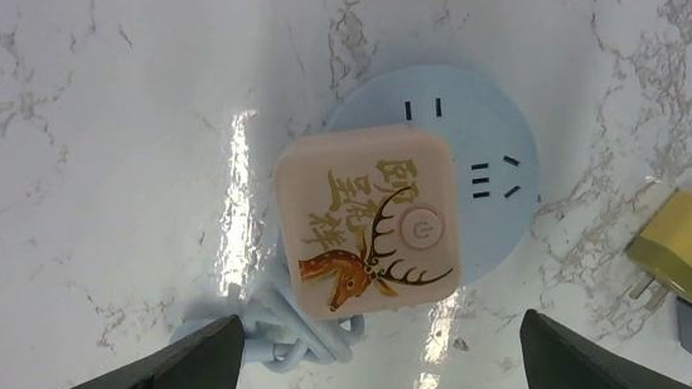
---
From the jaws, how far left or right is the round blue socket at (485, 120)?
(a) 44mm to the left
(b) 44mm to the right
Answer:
b
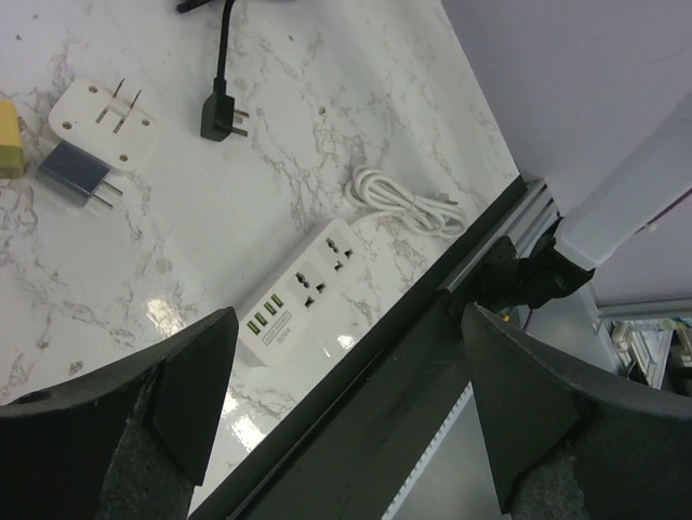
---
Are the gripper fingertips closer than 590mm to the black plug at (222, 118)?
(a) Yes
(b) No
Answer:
a
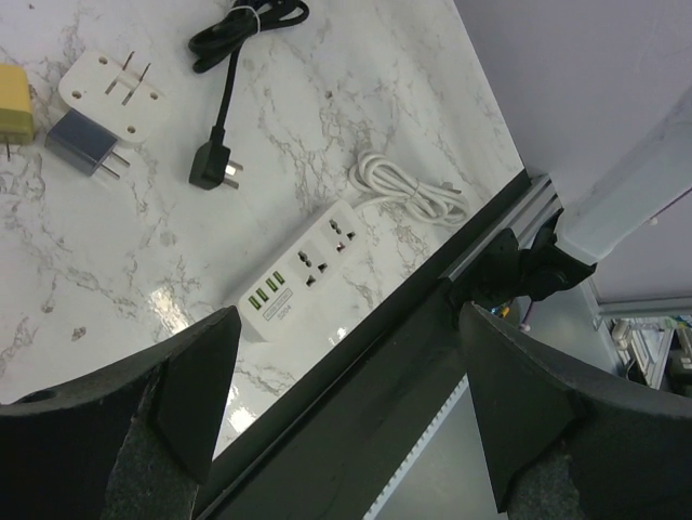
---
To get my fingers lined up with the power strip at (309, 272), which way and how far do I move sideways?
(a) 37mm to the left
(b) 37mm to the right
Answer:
a
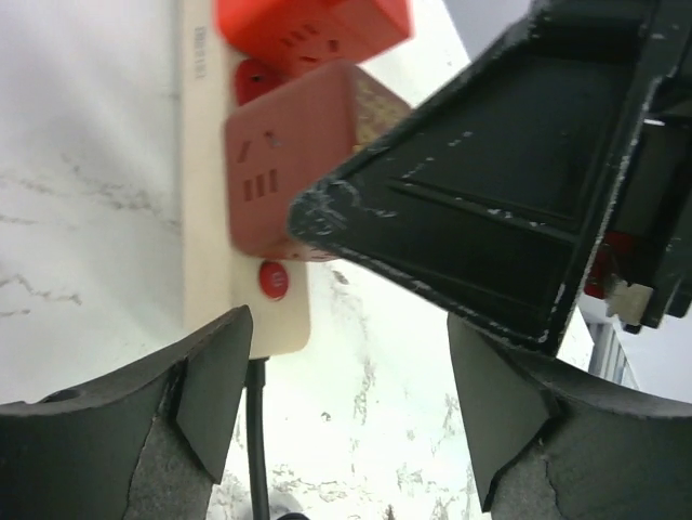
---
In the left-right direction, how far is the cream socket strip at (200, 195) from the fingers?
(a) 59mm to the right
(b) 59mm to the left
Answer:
b
